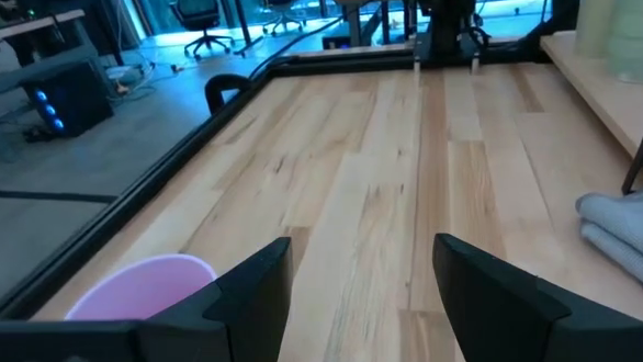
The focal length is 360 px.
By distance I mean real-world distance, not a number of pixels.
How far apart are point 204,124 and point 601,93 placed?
1.801 ft

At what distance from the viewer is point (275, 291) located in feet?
0.273

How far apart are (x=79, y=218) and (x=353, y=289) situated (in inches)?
83.47

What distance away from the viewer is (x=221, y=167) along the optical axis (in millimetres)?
496

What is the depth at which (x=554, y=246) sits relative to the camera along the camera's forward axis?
29.5cm

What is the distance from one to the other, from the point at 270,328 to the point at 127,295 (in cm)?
17.3

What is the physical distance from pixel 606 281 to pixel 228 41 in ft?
16.523

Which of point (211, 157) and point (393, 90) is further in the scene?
point (393, 90)

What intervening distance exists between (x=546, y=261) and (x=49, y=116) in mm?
3421

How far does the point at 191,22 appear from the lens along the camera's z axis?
14.777 ft

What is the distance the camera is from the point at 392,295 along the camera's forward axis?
0.280 meters

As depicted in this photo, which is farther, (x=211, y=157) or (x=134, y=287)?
(x=211, y=157)

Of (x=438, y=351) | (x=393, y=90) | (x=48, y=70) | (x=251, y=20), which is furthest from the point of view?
(x=251, y=20)

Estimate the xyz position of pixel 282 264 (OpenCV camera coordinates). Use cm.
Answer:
(-1.0, 2.1, 8.9)

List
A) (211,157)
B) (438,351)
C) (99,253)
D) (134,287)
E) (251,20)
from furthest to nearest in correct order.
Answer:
1. (251,20)
2. (211,157)
3. (99,253)
4. (438,351)
5. (134,287)

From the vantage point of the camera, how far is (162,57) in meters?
4.571

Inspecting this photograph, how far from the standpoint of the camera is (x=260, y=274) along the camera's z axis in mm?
77

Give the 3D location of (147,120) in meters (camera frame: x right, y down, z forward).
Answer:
(-1.468, -0.513, 3.027)

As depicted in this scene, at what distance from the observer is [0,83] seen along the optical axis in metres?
2.574

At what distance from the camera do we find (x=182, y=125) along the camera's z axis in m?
2.802

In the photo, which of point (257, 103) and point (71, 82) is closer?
point (257, 103)

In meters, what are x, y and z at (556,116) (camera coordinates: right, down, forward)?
(0.320, -0.087, 0.476)

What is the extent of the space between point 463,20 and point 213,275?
2.166ft
